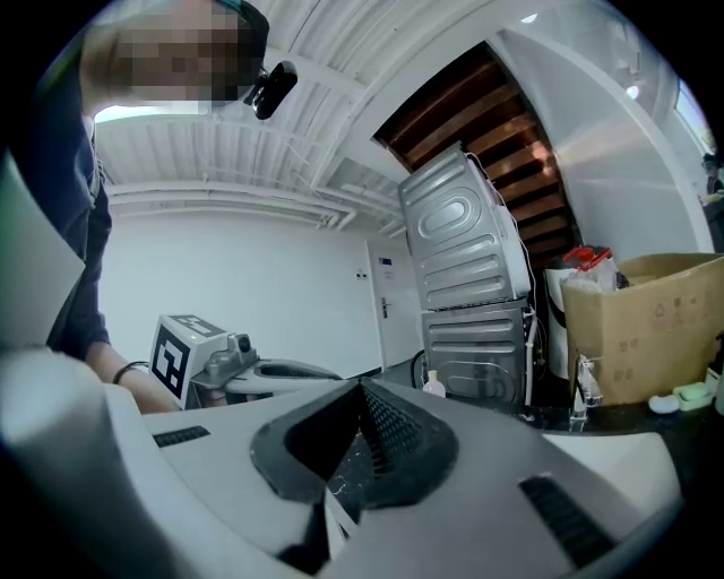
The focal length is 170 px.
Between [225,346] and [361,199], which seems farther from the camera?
[361,199]

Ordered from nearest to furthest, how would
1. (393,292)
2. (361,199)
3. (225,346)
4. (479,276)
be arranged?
(225,346) < (479,276) < (361,199) < (393,292)

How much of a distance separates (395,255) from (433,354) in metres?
2.337

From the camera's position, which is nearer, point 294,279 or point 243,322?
point 243,322

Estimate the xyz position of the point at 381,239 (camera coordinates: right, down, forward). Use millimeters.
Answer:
(320, -887, 2866)

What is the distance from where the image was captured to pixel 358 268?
2483mm

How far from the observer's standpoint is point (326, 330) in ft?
6.729

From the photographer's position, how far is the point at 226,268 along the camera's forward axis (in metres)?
1.559

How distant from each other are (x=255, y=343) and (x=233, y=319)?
0.336 metres

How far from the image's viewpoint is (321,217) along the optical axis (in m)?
2.161

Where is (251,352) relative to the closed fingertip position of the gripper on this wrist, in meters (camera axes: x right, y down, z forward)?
(-0.134, 0.025, 0.081)

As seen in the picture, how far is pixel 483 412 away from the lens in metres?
0.061

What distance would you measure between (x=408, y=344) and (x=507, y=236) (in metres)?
2.439

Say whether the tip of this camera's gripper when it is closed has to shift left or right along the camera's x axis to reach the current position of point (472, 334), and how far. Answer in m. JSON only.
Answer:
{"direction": "right", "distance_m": 0.509}

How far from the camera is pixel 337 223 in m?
2.318

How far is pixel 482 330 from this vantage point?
661 millimetres

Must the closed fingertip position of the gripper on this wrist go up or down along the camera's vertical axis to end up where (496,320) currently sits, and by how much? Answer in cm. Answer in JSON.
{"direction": "down", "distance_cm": 7.5}

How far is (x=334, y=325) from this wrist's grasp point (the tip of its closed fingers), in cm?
208.6

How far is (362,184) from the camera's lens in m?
2.002

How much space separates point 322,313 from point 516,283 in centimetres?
190.8

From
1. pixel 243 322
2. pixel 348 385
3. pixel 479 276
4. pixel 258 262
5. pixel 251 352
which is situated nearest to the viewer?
pixel 348 385

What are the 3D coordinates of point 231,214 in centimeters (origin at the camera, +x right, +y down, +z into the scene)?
(-157.8, -91.4, 164.9)

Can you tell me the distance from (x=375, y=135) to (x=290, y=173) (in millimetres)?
1020

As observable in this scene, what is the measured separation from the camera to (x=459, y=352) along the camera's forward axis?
2.445 ft

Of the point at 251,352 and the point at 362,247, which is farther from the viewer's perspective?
the point at 362,247

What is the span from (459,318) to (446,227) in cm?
45.3

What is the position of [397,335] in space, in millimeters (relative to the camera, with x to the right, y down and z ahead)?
(552, 720, 2666)
